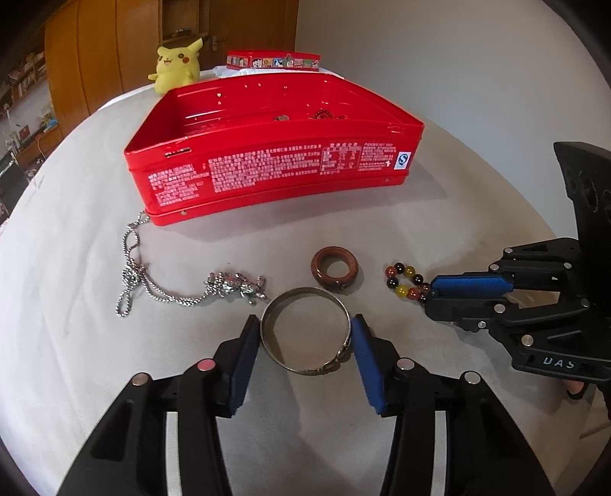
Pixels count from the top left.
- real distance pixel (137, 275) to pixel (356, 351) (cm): 14
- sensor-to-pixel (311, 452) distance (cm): 8
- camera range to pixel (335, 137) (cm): 15
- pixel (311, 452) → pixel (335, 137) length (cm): 19
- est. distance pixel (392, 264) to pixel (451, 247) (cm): 7
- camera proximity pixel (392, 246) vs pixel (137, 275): pixel (137, 275)
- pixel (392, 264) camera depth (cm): 15
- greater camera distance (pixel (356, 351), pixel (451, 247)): pixel (451, 247)
